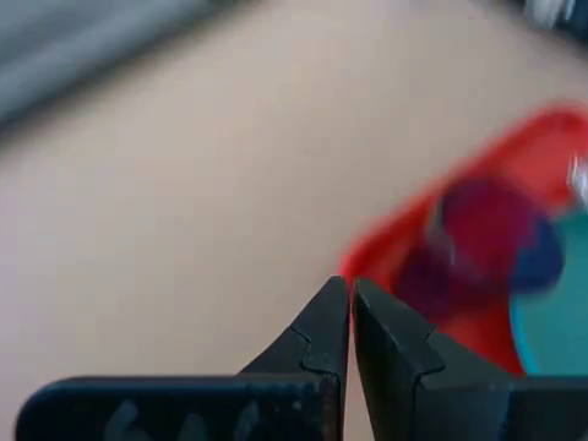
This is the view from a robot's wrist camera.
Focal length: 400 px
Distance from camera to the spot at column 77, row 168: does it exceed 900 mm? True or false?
False
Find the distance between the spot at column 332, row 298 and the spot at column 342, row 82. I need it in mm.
445 mm
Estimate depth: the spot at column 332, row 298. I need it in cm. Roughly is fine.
9 cm
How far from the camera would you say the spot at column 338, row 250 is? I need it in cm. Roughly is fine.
38 cm
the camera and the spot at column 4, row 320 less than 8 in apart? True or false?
False
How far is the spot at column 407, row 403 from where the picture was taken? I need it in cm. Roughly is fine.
6 cm
